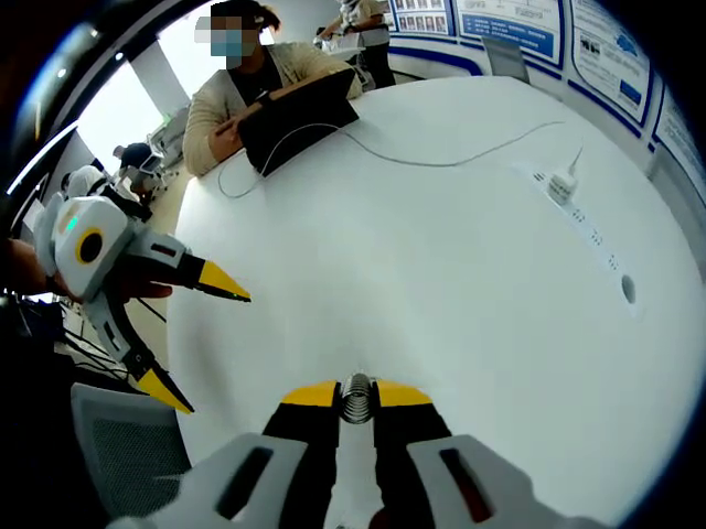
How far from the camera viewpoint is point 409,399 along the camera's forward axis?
0.267 feet

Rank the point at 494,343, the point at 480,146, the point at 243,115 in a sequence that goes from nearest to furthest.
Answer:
the point at 494,343, the point at 480,146, the point at 243,115

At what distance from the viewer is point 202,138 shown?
1.297 ft

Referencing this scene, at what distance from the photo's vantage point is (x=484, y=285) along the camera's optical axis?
0.641 feet

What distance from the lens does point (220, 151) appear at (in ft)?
1.394

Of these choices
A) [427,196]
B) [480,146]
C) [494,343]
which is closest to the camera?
[494,343]

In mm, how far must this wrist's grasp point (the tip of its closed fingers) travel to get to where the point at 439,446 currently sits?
79

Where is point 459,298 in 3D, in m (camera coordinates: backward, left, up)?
(-0.196, -0.093, -0.023)

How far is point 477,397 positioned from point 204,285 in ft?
0.780

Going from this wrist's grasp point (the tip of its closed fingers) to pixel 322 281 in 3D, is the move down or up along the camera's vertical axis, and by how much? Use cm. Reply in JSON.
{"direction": "up", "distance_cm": 5.3}

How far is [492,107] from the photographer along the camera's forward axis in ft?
1.185

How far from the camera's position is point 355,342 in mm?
197

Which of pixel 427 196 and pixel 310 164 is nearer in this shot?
pixel 427 196

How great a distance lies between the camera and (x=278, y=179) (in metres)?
0.344

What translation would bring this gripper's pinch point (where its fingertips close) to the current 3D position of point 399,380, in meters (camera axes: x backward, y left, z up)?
(-0.049, -0.031, -0.027)

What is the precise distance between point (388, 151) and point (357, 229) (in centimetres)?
15.9

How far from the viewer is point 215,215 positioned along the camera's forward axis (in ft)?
1.118

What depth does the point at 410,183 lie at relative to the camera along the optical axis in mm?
276

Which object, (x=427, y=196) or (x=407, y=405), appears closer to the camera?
(x=407, y=405)

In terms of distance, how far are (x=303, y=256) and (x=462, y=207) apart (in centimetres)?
19.1

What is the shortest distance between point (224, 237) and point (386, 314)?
0.263 m

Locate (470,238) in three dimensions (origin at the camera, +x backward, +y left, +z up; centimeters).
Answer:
(-22.2, -11.8, 3.6)

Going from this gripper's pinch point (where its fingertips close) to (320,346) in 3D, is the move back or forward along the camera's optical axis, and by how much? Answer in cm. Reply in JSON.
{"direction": "forward", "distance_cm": 7.6}

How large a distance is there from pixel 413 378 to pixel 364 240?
0.147 meters

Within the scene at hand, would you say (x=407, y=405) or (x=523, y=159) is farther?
(x=523, y=159)

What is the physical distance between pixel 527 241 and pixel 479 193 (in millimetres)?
86

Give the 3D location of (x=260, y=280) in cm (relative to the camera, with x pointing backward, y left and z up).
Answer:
(-25.1, 11.1, -0.9)
